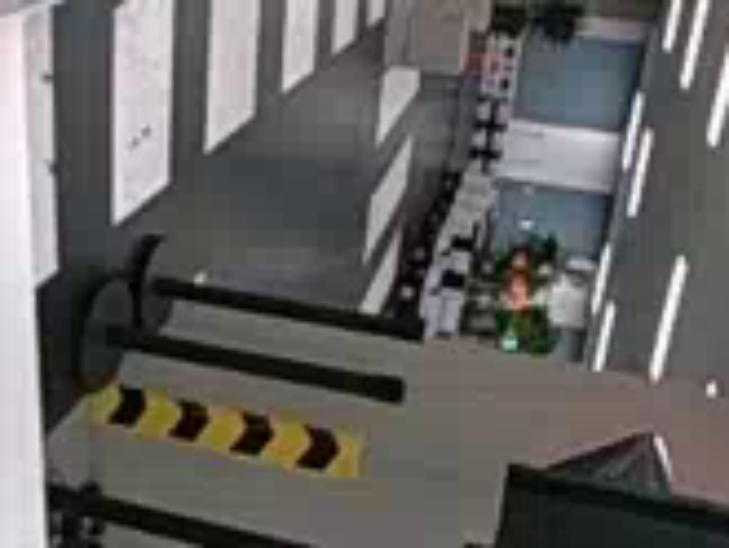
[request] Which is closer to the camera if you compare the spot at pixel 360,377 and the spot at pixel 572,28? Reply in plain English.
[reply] Going with the spot at pixel 360,377.
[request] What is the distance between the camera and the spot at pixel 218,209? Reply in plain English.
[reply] Estimated at 365 cm.
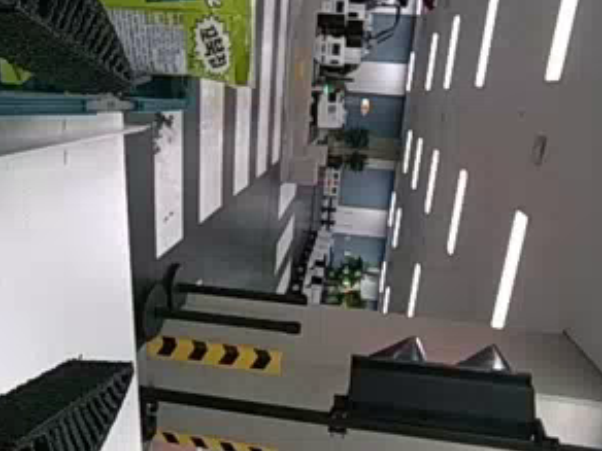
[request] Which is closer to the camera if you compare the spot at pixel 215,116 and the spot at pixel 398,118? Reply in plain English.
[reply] Going with the spot at pixel 215,116.
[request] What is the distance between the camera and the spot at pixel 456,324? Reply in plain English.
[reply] Estimated at 314 cm.
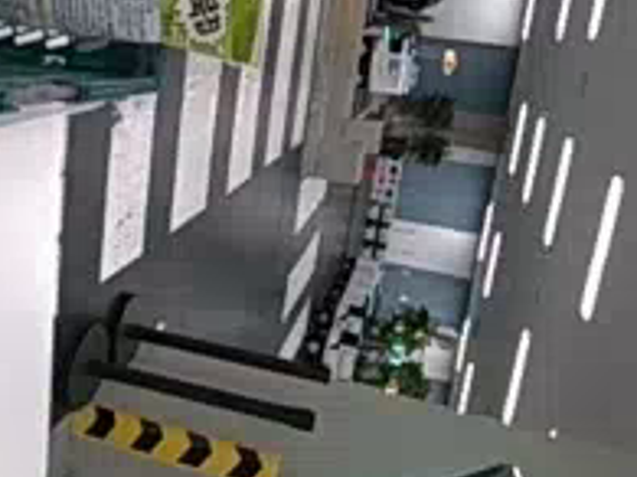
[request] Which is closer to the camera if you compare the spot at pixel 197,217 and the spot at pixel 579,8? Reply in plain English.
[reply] Going with the spot at pixel 197,217.
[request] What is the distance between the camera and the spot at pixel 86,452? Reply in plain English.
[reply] Estimated at 270 cm.
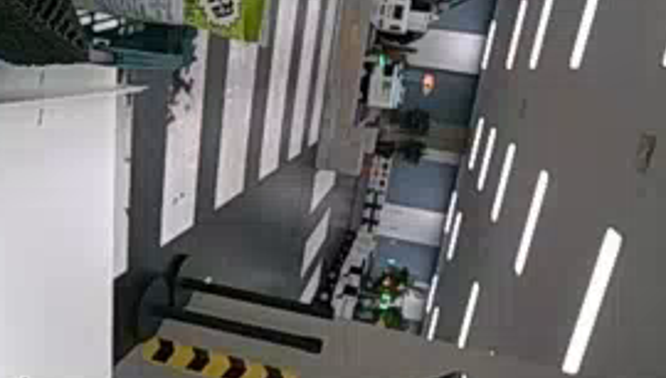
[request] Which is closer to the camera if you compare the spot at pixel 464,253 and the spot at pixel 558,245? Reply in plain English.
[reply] Going with the spot at pixel 558,245.
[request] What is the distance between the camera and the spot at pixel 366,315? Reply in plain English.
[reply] Estimated at 1080 cm.
